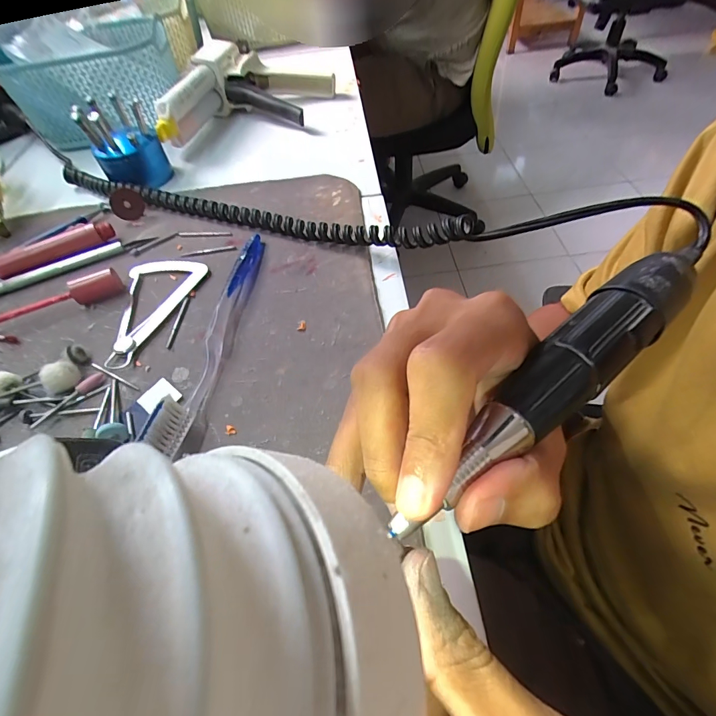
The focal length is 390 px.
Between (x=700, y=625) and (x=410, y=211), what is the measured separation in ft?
4.46

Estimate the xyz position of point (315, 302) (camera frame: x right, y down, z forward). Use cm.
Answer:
(-2.8, -3.7, 26.4)

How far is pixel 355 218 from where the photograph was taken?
0.32m

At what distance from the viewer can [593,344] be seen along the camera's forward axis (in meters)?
0.14

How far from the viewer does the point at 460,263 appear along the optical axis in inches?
54.42

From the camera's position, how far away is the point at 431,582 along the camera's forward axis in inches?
4.30

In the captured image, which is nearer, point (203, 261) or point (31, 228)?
point (203, 261)

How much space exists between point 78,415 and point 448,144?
1217 millimetres

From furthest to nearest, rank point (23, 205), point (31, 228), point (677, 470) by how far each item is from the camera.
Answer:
point (23, 205) → point (31, 228) → point (677, 470)

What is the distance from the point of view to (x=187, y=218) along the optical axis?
13.30 inches

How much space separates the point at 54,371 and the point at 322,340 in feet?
0.51

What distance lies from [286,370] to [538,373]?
0.14 metres

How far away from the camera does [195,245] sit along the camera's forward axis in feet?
1.03

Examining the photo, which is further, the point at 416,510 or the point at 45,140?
the point at 45,140

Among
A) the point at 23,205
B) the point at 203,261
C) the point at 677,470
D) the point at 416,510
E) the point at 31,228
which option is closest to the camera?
the point at 416,510

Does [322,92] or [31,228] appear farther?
[322,92]

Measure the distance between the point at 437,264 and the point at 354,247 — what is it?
109.1cm

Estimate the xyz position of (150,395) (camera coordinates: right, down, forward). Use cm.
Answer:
(-12.0, 2.2, 22.7)

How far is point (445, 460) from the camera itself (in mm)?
111

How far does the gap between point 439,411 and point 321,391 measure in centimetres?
11.8

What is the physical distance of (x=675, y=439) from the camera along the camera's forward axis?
0.764 feet

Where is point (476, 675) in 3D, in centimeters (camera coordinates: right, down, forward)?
(3.0, 8.0, 9.9)

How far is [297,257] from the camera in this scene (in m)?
0.29
